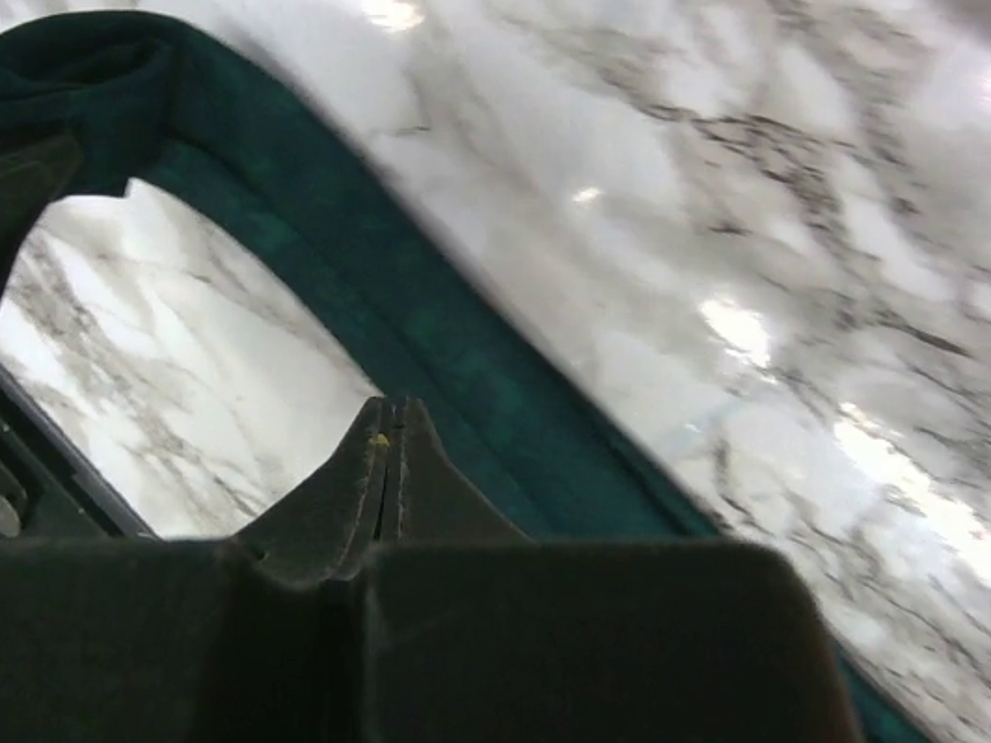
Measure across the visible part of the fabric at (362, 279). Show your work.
Actual span ≈ 21.0 cm
Endpoints: (0, 36), (680, 493)
Span in the image = √((680 − 0)² + (493 − 36)²) = 819 px
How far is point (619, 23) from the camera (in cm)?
17.0
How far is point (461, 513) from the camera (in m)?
0.087
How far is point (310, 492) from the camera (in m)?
0.094
